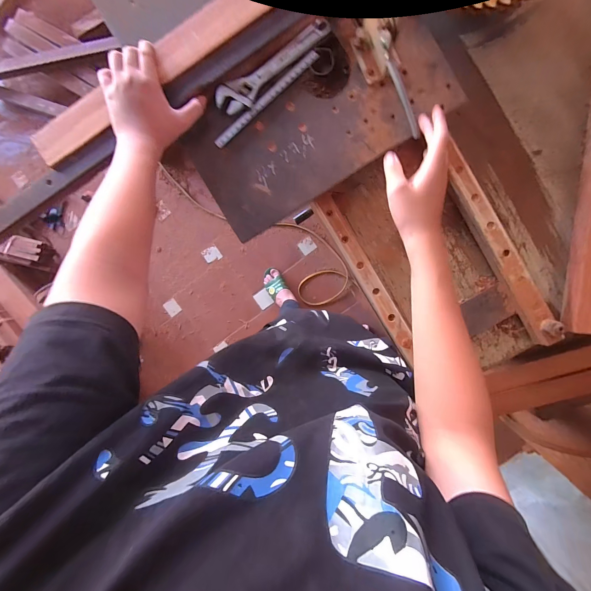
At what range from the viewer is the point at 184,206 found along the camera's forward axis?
132.5 centimetres

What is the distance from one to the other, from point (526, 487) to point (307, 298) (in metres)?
1.149

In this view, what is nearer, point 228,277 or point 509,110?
point 509,110

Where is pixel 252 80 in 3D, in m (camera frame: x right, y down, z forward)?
(-0.065, -0.324, 0.439)

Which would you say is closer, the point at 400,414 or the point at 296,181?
the point at 400,414

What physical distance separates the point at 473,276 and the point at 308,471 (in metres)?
0.444

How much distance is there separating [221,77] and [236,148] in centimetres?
10.0

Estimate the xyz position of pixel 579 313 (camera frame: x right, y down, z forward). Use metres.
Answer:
(0.454, 0.028, 0.464)

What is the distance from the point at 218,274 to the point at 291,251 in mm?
346

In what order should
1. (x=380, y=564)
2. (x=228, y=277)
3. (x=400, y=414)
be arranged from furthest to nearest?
(x=228, y=277) > (x=400, y=414) > (x=380, y=564)

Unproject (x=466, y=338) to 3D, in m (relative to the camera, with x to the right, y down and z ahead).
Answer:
(0.199, 0.049, 0.337)

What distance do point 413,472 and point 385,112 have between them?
18.27 inches

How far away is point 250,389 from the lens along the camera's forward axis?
0.937 ft

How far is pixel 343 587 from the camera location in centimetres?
15.9

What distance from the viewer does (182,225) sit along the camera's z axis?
52.33 inches

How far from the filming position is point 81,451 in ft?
0.576

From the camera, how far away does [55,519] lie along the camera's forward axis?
0.496 ft

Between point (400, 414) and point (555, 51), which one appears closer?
point (400, 414)

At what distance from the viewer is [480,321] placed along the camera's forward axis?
0.502m

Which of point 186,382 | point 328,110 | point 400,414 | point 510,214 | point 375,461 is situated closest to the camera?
point 375,461

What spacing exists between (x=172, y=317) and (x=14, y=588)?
1.286 metres

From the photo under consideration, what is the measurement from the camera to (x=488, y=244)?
0.464 metres

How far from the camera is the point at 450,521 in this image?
0.198m
